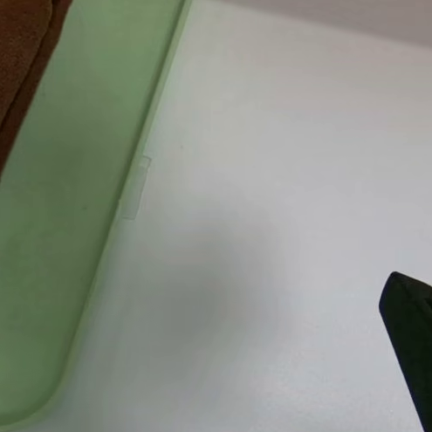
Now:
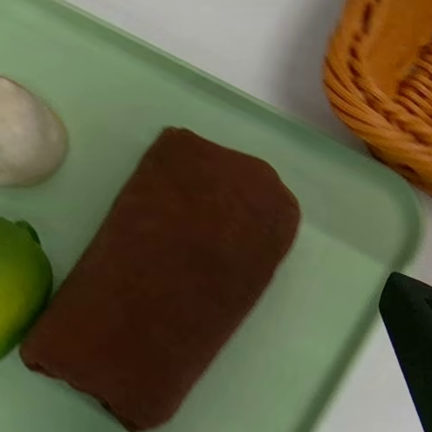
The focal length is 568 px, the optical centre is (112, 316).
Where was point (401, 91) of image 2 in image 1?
out of view
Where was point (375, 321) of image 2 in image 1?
[180, 45]
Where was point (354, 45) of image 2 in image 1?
out of view
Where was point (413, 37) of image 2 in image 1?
out of view
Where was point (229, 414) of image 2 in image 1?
[51, 173]
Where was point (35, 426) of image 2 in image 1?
out of view
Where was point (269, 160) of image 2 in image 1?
out of view
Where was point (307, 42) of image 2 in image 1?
out of view
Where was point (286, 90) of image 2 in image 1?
out of view
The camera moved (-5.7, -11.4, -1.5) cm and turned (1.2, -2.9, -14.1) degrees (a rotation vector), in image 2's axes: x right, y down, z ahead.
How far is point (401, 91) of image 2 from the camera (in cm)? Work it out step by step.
In image 1: out of view, so can't triangulate
Depth by eye ≈ 29.0 cm
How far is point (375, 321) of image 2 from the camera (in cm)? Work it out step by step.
In image 1: (180, 45)
Lens distortion: small
Corrected for the turn = (180, 45) rotated by (-1.2, 2.9, 14.1) degrees = (271, 85)
Disparity in y = 85 - 321 = -236 px
Pixels from centre = 85 - 316 = -231 px
Depth = (focal length · move down - pixels from centre · move ahead) / disparity = (568 · (-11.4) - (-231) · (-1.5)) / (-236) = (-6475.2 - 346.5) / (-236) = -6821.7 / (-236) = 28.9 cm
